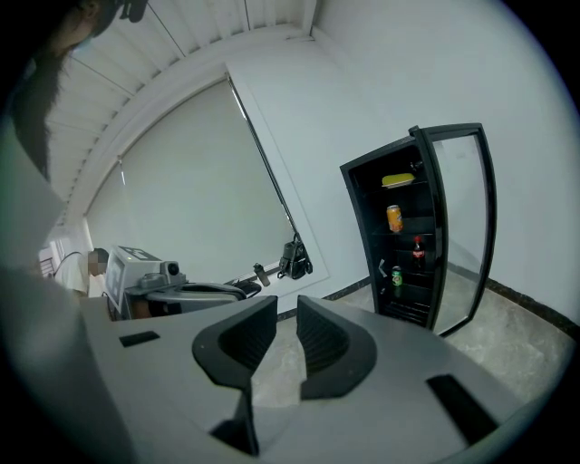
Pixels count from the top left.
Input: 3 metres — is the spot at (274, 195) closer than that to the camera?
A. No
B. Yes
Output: B
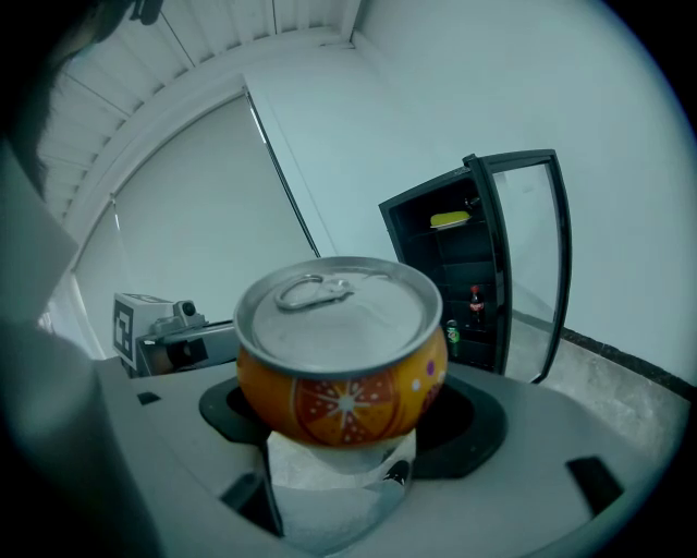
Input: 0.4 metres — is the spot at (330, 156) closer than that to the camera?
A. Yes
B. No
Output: B
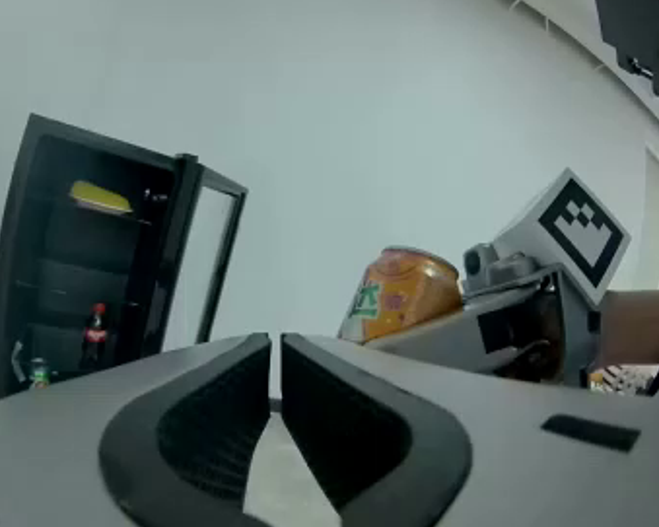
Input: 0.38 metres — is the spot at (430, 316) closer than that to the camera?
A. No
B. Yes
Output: B
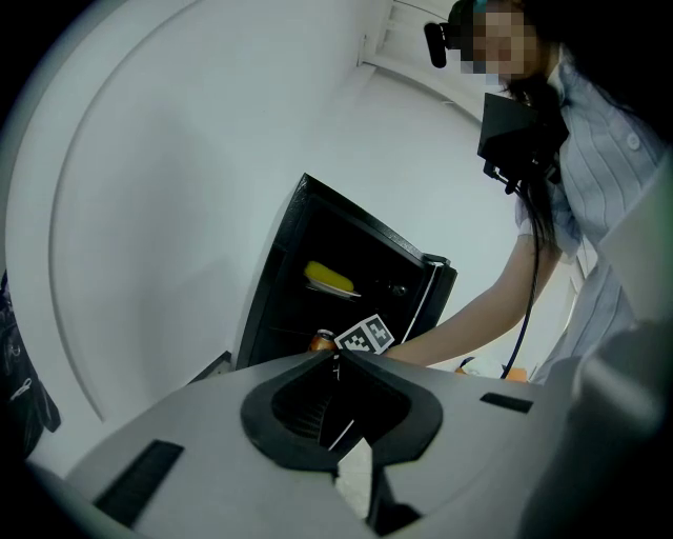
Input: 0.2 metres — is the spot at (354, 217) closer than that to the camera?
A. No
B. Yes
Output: A
